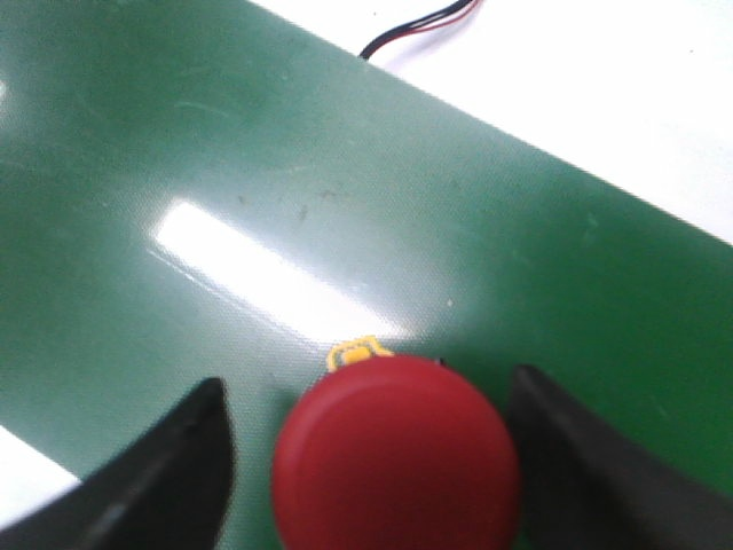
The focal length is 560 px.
In terms of distance to the camera, between point (284, 350) and point (455, 434) the larger belongs to point (284, 350).
A straight line from point (324, 178) to point (455, 434) would be 9 cm long.
Measured from the camera, point (112, 308) is 17 cm away.
The Euclidean distance from point (530, 374) to point (284, 350) measures 7 cm.
From the lens, point (188, 518) is about 9 cm away.
In this image, the depth of point (324, 178) is roughly 17 cm.
In the real scene, point (188, 518) and point (433, 31) are separated by 23 cm, point to point.
Ranking point (433, 31) and point (530, 374) by depth, the farther comes out as point (433, 31).
